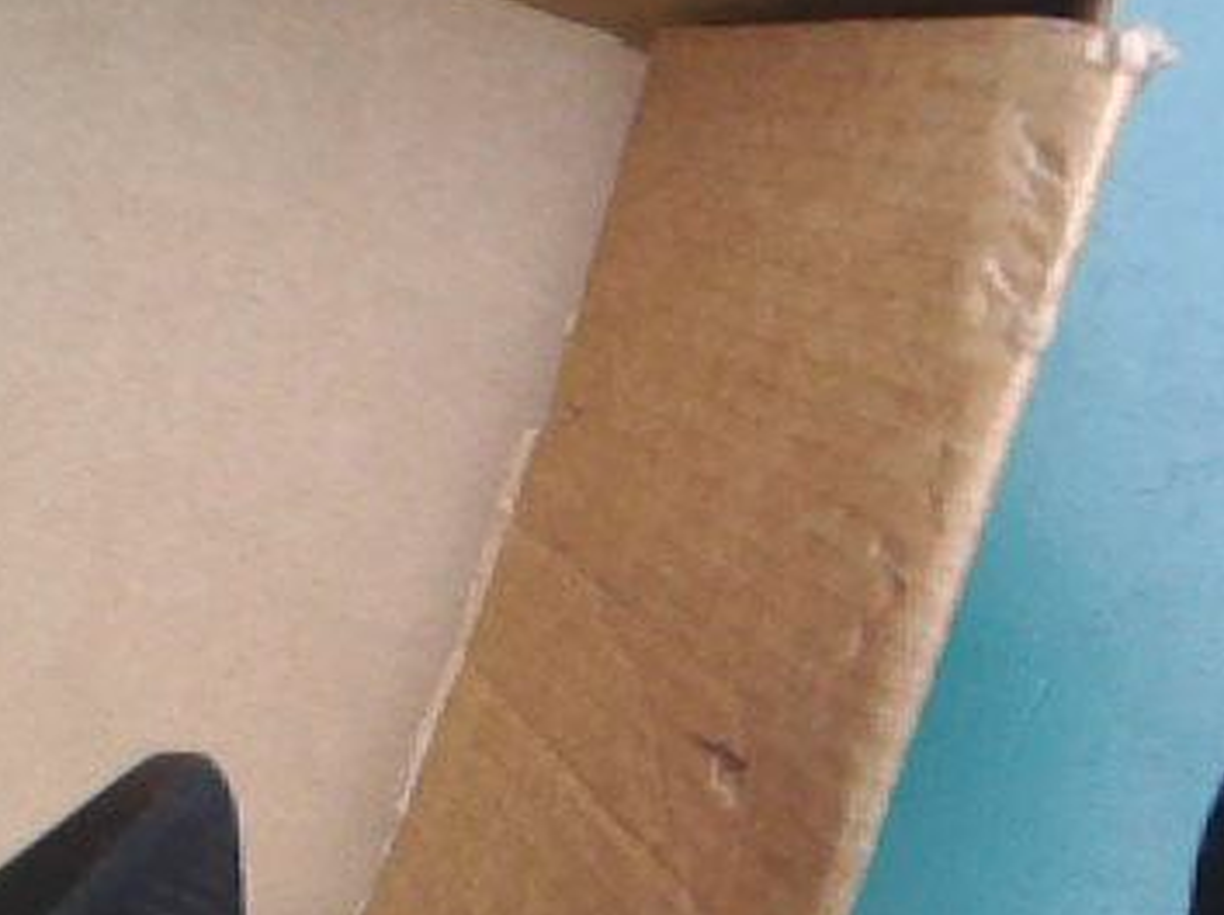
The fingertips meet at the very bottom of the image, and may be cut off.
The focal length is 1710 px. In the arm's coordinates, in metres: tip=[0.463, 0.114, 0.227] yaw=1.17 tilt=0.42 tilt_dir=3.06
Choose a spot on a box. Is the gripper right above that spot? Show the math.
Box: at (334, 233)
Going straight down, the gripper lands at: (760, 796)
Offset right in the picture ≈ -0.077 m
Offset up in the picture ≈ 0.067 m
Picture right, in the arm's axes = (cos(yaw), sin(yaw)) = (cos(1.17), sin(1.17)) = (0.390, 0.921)
Picture up, in the arm's axes = (-sin(yaw), cos(yaw)) = (-0.921, 0.390)
Move = offset right * picture right + offset up * picture up = -0.077 * (0.390, 0.921) + 0.067 * (-0.921, 0.390) = (-0.092, -0.045) m
New position = tip + move = (0.463, 0.114) + (-0.092, -0.045) = (0.371, 0.069) m
Distance to move = sqrt((-0.092)^2 + (-0.045)^2) = 0.102 m
Lined up (within 0.02 m)? 0.102 >= 0.02, so no
